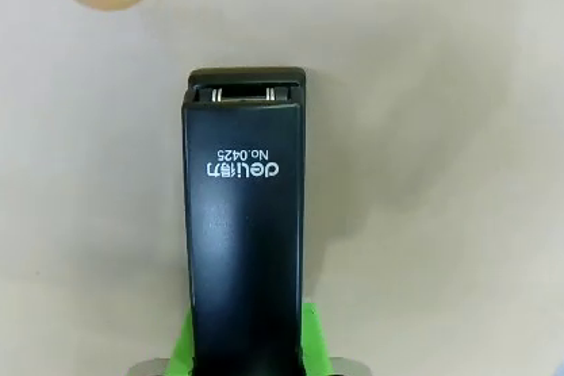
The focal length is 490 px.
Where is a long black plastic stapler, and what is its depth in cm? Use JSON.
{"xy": [244, 226], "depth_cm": 10.3}
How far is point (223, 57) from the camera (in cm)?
13.6
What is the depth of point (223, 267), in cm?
10.6
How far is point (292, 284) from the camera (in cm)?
10.7
